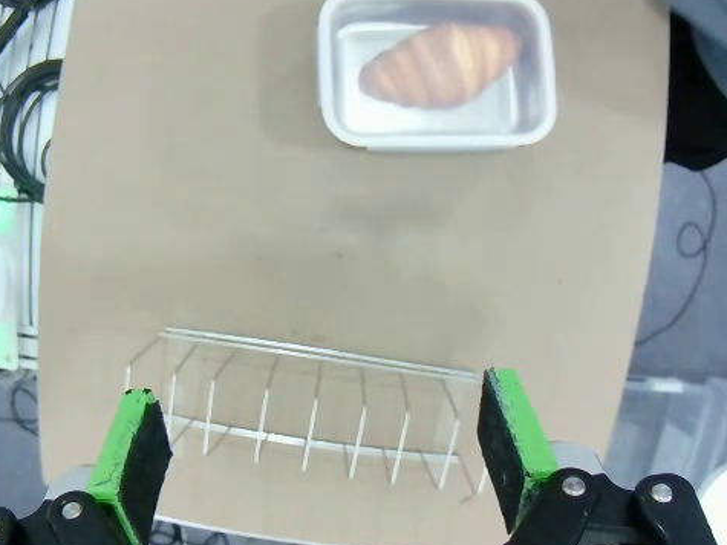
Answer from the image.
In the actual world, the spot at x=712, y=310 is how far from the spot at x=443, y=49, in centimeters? 140.7 cm.
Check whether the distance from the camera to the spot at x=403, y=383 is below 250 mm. No.
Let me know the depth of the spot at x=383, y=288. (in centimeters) 50.5 cm.
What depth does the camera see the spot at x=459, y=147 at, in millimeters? 465 mm.
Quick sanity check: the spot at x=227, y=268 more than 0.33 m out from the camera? Yes.
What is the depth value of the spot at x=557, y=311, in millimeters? 503 mm.
